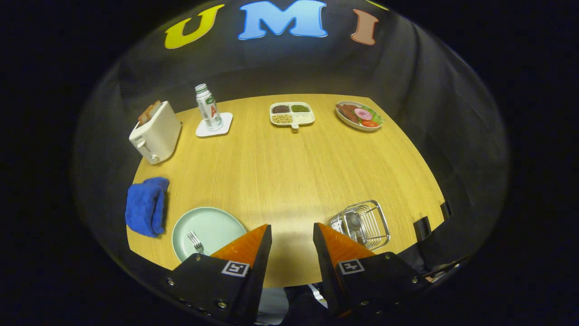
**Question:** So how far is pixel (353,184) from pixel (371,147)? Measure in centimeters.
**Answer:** 19.2 cm

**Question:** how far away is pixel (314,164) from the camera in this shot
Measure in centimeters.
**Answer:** 39.7 cm

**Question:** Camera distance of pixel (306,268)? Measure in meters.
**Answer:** 0.229 m

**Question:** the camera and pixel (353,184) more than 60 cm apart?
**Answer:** no

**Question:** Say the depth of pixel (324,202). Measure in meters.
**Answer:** 0.327 m

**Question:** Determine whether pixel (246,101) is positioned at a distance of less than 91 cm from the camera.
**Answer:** yes

